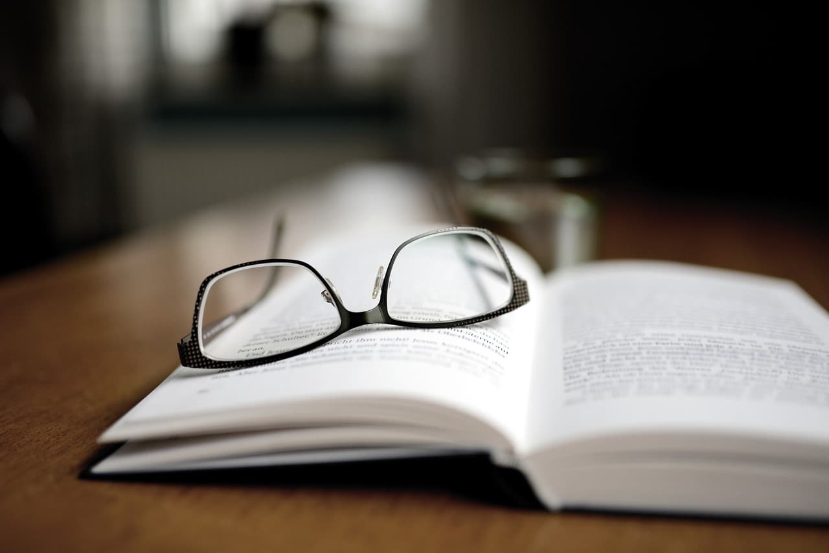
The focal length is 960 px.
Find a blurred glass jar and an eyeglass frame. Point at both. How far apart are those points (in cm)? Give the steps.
Blurred glass jar: at (529, 203), depth ≈ 49.5 cm
Eyeglass frame: at (346, 316), depth ≈ 34.3 cm
Offset in the image plane ≈ 9.9 cm
Depth offset = 49.5 - 34.3 = 15.2 cm
Straight-line distance = √(offset in the image plane² + depth offset²) = √(9.9² + 15.2²) = 18.1 cm
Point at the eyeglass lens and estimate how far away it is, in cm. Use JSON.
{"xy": [264, 312], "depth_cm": 38.8}
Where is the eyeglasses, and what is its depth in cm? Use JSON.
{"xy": [320, 313], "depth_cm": 36.3}
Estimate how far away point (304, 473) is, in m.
0.304
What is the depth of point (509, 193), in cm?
51.3
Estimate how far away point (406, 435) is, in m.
0.292
